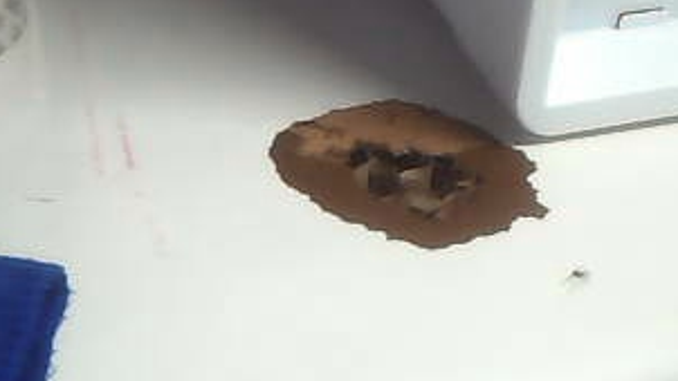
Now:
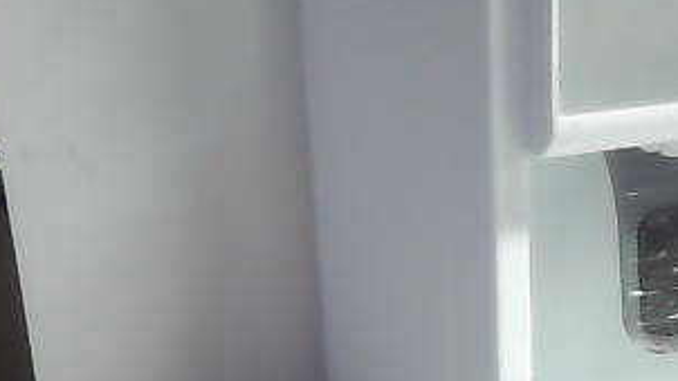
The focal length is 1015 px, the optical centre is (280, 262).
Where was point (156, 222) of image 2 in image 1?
out of view
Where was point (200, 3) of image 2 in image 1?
out of view
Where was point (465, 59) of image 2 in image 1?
out of view
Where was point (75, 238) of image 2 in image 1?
out of view
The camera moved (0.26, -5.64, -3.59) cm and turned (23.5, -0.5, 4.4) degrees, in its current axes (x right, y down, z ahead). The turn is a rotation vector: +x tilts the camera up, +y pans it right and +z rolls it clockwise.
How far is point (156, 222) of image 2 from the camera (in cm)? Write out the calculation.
Same point in image 1: out of view, so can't triangulate
Depth ≈ 59.3 cm
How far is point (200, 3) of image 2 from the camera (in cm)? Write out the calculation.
Same point in image 1: out of view, so can't triangulate
Depth ≈ 56.3 cm
